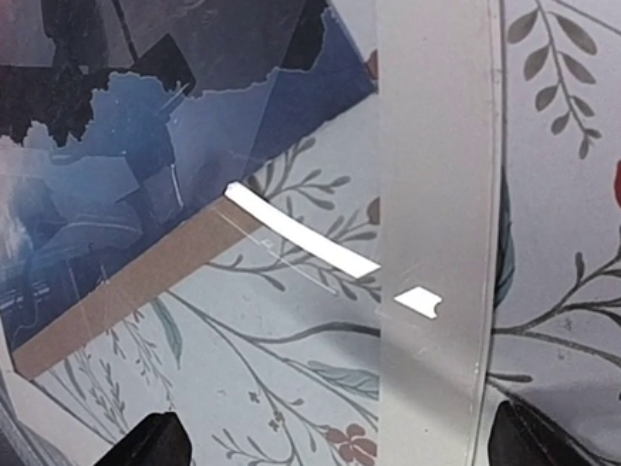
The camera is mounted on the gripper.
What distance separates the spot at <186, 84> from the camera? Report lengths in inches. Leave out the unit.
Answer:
4.9
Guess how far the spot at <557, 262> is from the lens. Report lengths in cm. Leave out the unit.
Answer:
8.3
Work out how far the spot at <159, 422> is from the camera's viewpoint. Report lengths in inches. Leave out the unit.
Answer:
3.7
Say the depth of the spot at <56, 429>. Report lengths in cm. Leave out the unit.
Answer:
25.9
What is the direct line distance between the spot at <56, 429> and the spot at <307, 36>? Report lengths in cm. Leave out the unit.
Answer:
28.0
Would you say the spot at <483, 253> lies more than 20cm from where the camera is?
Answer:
nope
